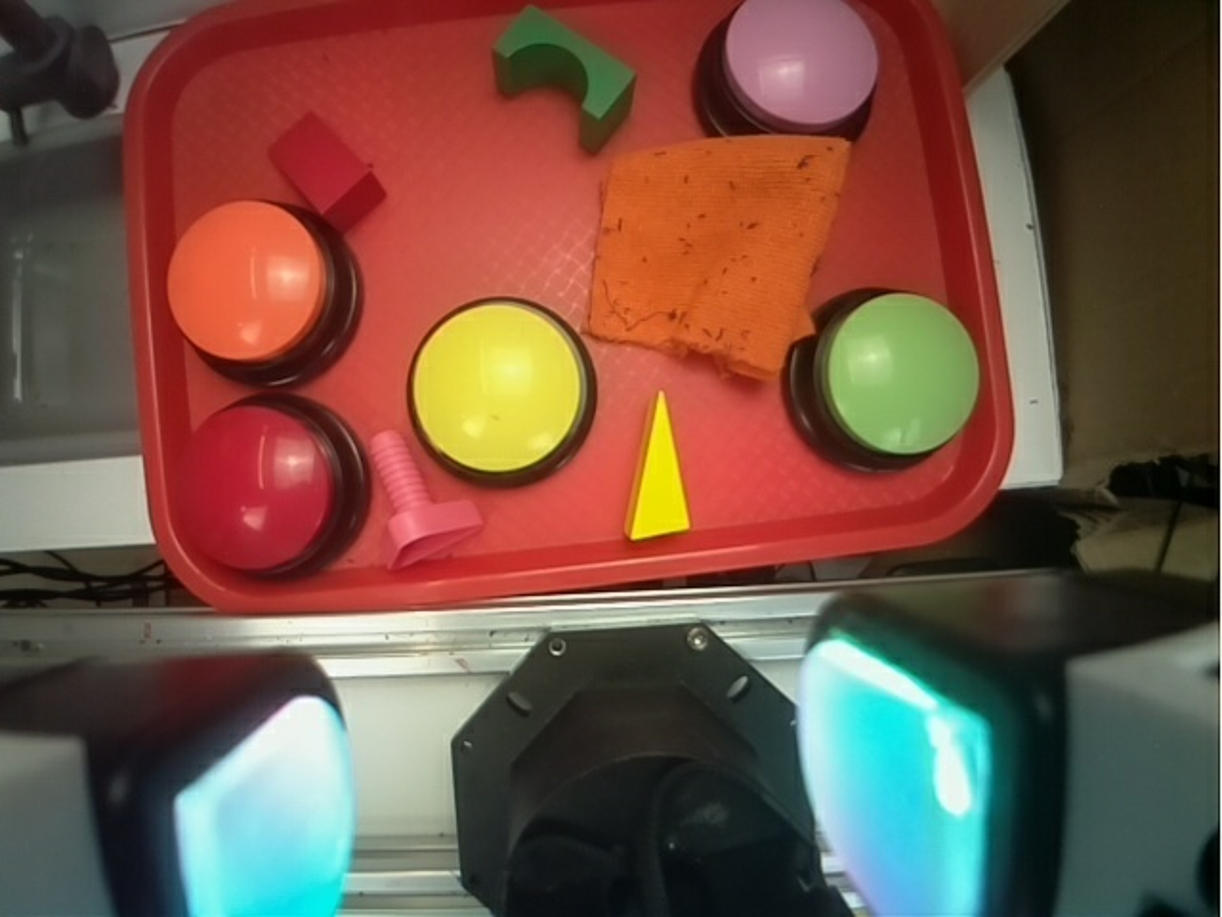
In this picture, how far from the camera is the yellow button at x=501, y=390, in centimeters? 26.6 centimeters
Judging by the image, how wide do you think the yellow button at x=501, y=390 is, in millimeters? 81 millimeters
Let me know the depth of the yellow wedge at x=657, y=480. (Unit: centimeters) 27.7 centimeters
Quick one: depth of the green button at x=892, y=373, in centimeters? 26.8 centimeters
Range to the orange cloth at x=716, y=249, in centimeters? 27.3 centimeters
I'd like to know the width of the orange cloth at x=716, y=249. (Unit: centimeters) 9.6 centimeters
